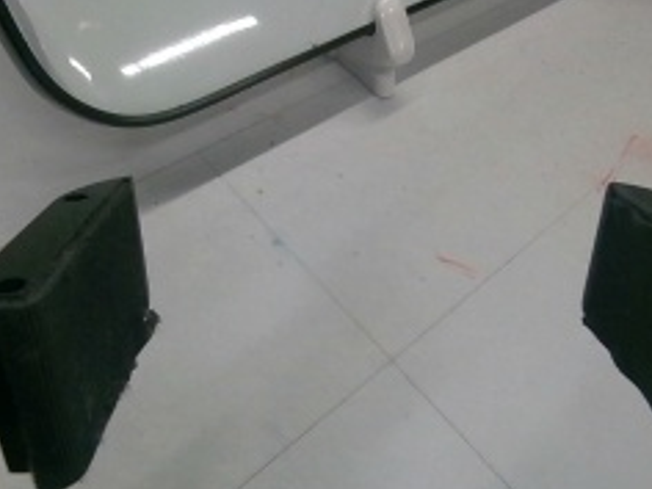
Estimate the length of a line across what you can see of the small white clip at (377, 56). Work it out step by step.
True span ≈ 2.8 cm
Edge pixels: (360, 78), (408, 20)
Span in the image = sqrt((408 - 360)^2 + (78 - 20)^2) = 75 px
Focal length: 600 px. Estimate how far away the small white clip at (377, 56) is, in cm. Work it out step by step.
Depth = focal length * true span / span in the image = 600 * 2.8 / 75 = 22.4 cm
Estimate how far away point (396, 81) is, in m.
0.235
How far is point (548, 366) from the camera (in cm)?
18.1
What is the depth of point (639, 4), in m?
0.302
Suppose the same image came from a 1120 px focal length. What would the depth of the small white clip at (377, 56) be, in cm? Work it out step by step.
Depth = focal length * true span / span in the image = 1120 * 2.8 / 75 = 41.8 cm
